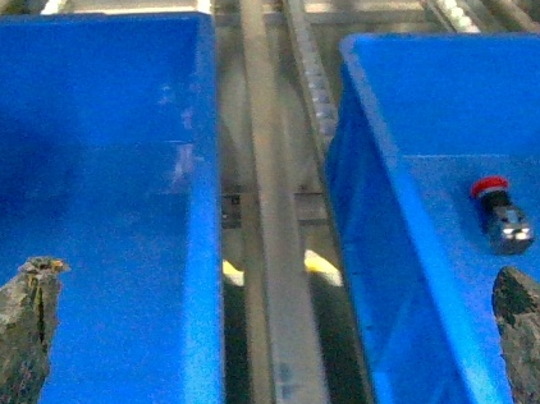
Centering the claw on the blue box at <424, 295> means moving it 10.7 cm right and 15.2 cm down.
Depth-wise, along the approach, the blue box at <424, 295> lies in front of the fingers by 15.0 cm.
